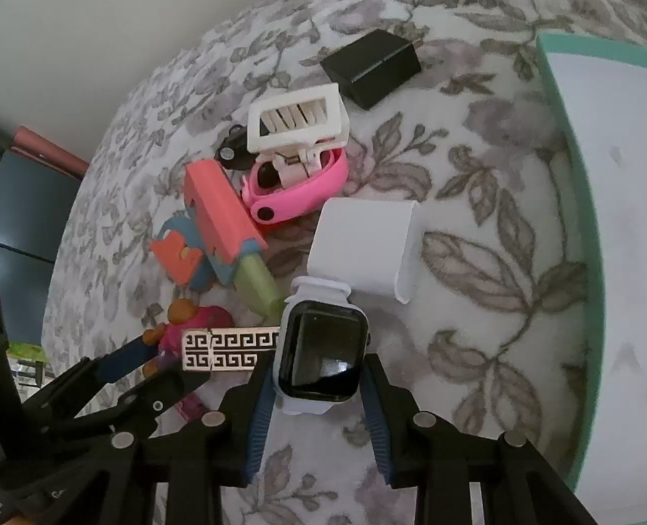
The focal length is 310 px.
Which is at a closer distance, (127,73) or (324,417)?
(324,417)

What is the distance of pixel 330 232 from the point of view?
5.22 inches

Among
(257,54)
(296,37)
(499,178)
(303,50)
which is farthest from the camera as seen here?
(257,54)

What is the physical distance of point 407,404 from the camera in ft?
0.27

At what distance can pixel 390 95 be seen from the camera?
0.17m

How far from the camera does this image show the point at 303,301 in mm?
109

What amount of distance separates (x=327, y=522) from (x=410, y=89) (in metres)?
0.25

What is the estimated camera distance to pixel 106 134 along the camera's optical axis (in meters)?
0.59

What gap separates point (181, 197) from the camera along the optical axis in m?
0.25

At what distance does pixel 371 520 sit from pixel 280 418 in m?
0.07

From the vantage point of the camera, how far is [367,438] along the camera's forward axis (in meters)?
0.12

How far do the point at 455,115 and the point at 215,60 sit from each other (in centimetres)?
35.8

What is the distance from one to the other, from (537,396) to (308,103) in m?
0.17

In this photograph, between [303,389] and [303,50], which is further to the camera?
[303,50]

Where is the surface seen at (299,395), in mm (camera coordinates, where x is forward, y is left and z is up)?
(103, 8, -48)

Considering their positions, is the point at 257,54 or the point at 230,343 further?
the point at 257,54

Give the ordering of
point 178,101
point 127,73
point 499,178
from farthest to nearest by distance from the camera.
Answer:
point 127,73, point 178,101, point 499,178

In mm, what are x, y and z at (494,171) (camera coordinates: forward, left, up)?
(129, -83, 45)

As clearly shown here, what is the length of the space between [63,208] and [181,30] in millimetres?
1197

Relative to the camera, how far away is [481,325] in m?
0.11

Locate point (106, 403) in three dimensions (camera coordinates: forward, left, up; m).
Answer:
(0.243, 0.232, -0.148)

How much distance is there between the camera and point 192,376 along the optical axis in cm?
13.8

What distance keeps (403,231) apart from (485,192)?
52 mm
